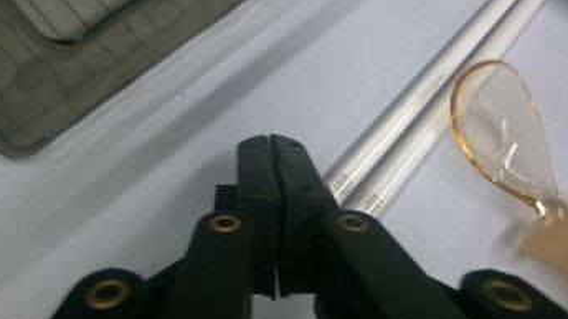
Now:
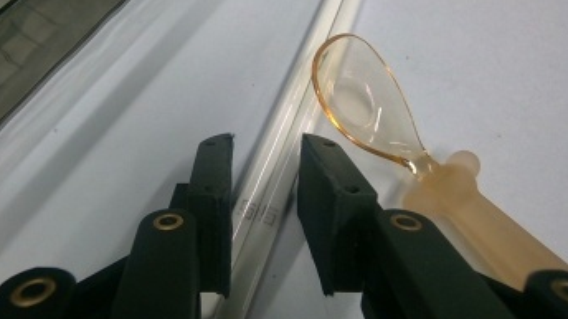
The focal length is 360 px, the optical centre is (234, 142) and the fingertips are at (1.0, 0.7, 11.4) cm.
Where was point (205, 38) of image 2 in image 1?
[338, 36]
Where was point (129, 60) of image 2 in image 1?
[261, 42]
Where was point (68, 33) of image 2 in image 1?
[210, 6]
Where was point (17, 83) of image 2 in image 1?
[156, 43]
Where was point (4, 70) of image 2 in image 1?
[147, 28]
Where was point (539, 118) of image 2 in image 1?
out of view
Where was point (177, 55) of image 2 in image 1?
[308, 46]
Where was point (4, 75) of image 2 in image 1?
[146, 33]
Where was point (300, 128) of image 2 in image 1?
[421, 135]
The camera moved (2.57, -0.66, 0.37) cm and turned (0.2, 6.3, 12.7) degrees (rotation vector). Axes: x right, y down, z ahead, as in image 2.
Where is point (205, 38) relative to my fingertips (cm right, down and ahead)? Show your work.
Match in image 1: (338, 36)
Lens distortion: small
With the camera's turn undone = (338, 36) rotated by (-0.2, -6.3, -12.7) degrees = (272, 24)
Parallax in x = 272 - 205 = 67 px
Pixels from centre = 272 - 234 = 38 px
Depth = (focal length · move right - pixels from centre · move ahead) / parallax = (360 · 2.57 - 38 · 0.37) / 67 = (925.2 - 14.06) / 67 = 911.14 / 67 = 13.6 cm
Right of the camera = (x - centre x) · depth / focal length = (205 - 234) · 13.6 / 360 = -1.1 cm
Down from the camera = (y - centre y) · depth / focal length = (38 - 142) · 13.6 / 360 = -3.9 cm
Offset = (right, down, depth) - fingertips = (-1.1, -3.9, 13.6) - (1.0, 0.7, 11.4) = (-2.1, -4.6, 2.2) cm
If I closed now, would that point be between the fingertips? no
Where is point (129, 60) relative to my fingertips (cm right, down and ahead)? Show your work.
Match in image 1: (261, 42)
Lens distortion: small
With the camera's turn undone = (261, 42) rotated by (-0.2, -6.3, -12.7) degrees = (199, 44)
Parallax in x = 199 - 129 = 70 px
Pixels from centre = 199 - 234 = -35 px
Depth = (focal length · move right - pixels from centre · move ahead) / parallax = (360 · 2.57 - (-35) · 0.37) / 70 = (925.2 - (-12.95)) / 70 = 938.15 / 70 = 13.4 cm
Right of the camera = (x - centre x) · depth / focal length = (129 - 234) · 13.4 / 360 = -3.9 cm
Down from the camera = (y - centre y) · depth / focal length = (60 - 142) · 13.4 / 360 = -3.1 cm
Offset = (right, down, depth) - fingertips = (-3.9, -3.1, 13.4) - (1.0, 0.7, 11.4) = (-4.9, -3.8, 2.0) cm
If I closed now, would that point be between the fingertips? no
